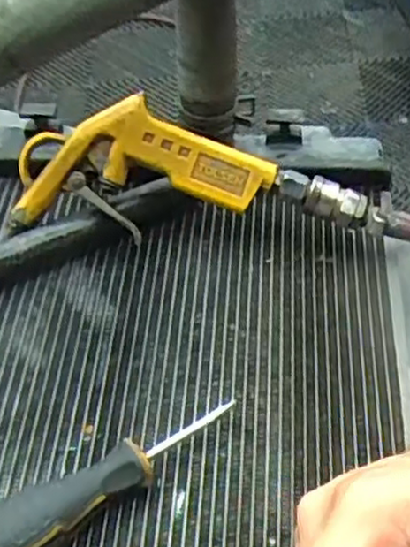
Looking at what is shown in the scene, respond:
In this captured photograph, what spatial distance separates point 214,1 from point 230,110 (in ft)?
0.279

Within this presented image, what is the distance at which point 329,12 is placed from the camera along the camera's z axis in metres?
1.808

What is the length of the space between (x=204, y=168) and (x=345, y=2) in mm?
1564

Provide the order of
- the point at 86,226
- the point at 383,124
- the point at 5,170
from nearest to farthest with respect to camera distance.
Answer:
the point at 86,226, the point at 5,170, the point at 383,124

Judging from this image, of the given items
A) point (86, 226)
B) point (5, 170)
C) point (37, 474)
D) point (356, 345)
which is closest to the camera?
point (37, 474)

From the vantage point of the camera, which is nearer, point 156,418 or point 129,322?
point 156,418

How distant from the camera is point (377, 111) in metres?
1.537

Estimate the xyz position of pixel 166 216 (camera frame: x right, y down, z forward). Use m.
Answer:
(-0.024, -0.035, 0.454)

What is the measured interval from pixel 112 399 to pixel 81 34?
18.2 centimetres

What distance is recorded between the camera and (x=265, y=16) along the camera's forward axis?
177.3cm

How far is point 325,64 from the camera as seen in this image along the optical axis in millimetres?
1676

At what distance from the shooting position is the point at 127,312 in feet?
1.357

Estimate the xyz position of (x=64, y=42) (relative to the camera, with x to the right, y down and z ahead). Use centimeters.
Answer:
(-6.8, -11.0, 35.9)

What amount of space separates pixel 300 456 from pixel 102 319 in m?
0.140

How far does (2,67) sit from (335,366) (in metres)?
0.230

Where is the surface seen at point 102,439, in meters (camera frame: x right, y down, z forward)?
(-0.052, 0.085, 0.354)

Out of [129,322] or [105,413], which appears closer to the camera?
[105,413]

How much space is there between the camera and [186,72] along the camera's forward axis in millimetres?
444

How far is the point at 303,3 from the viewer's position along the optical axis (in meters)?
1.833

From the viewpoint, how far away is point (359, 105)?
1.552 metres

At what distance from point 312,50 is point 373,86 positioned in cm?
20.7

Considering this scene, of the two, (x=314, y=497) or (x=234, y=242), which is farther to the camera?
(x=234, y=242)

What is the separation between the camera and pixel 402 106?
60.05 inches
